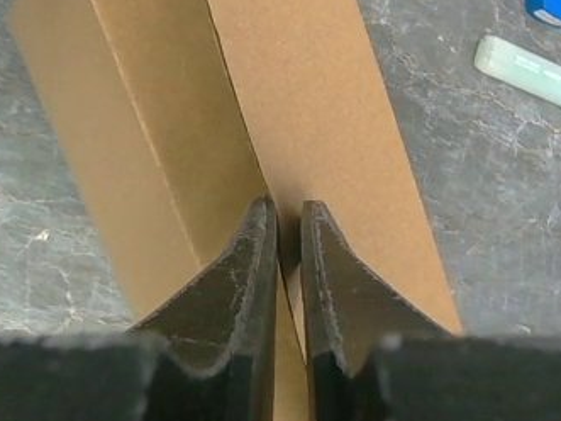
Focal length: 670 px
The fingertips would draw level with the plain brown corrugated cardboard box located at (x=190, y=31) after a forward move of 4cm.
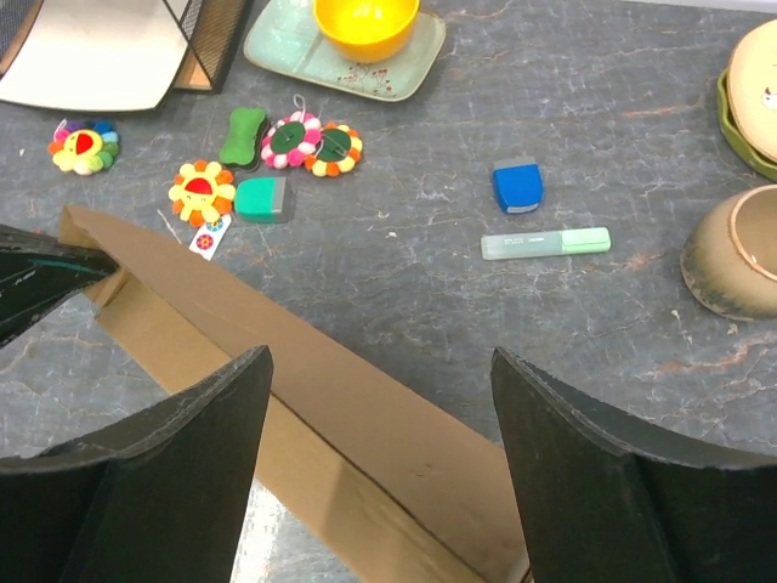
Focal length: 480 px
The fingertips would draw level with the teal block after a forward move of 30cm.
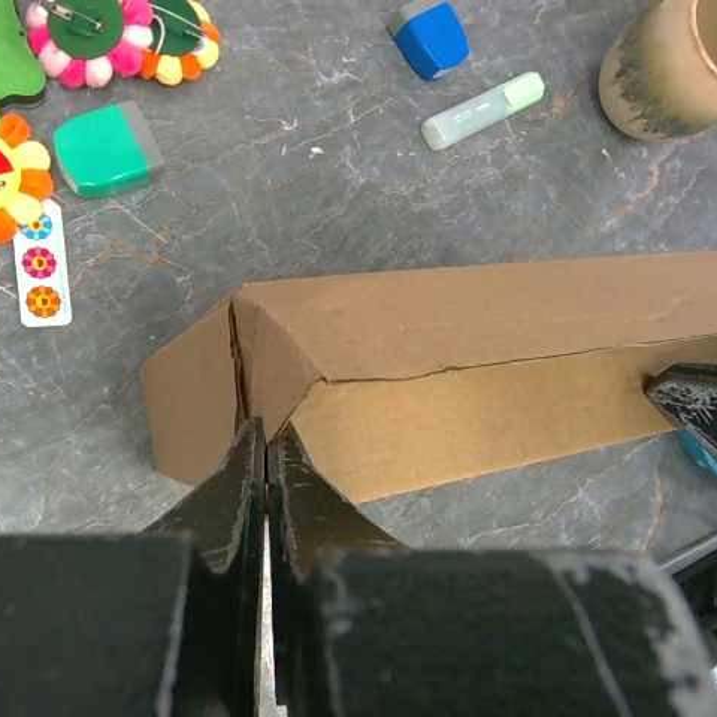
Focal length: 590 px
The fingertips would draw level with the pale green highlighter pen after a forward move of 35cm.
